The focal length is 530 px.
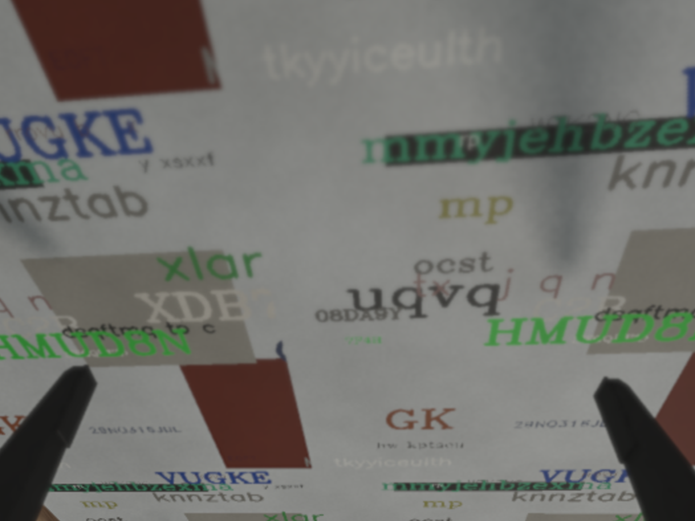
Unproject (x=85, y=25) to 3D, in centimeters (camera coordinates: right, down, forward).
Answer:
(-3.7, -3.3, 7.5)

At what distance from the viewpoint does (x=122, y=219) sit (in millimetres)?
97

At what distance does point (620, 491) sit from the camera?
6.36 inches

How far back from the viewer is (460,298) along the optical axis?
109 millimetres

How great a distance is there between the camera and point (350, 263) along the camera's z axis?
0.103 m

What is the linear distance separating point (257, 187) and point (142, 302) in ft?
0.133

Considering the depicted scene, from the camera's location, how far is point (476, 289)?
10.7cm

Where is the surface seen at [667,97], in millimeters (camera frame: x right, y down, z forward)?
(47, -24, 81)

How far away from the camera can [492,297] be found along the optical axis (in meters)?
0.109

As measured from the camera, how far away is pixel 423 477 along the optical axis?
0.522 ft

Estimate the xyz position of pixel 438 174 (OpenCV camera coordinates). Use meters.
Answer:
(0.015, -0.014, 0.090)

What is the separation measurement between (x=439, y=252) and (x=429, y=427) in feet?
0.200

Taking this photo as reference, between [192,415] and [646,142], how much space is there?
0.120 m

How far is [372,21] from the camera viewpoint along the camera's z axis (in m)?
0.074

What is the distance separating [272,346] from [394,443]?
0.167 ft

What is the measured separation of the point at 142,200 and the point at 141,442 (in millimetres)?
87

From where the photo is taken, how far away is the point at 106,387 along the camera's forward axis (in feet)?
0.434
